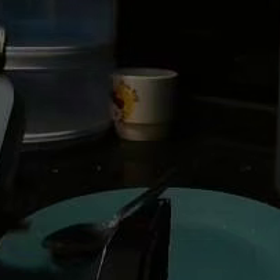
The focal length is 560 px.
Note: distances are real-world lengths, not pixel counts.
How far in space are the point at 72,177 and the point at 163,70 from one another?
214 mm

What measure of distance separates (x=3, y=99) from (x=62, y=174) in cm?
35.9

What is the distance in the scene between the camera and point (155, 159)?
610 millimetres

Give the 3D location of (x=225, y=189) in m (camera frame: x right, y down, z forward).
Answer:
(0.081, 0.047, 0.519)

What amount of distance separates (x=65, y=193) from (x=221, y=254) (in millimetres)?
188

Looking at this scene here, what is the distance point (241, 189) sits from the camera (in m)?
0.519

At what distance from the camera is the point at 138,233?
9.1 centimetres

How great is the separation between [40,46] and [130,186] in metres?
0.195

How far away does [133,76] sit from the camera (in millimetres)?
651

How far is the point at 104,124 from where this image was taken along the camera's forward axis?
679 mm

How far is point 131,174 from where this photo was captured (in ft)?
1.851

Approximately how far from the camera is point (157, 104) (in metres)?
0.658

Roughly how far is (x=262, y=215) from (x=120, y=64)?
15.57 inches

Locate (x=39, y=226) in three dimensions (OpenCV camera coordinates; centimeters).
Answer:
(-7.0, 6.2, 40.6)

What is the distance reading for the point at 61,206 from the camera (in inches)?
17.32

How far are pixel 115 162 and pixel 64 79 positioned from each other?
0.374 ft

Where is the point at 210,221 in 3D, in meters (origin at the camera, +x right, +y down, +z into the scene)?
(0.053, 0.061, 0.413)

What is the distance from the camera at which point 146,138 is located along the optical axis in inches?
26.36
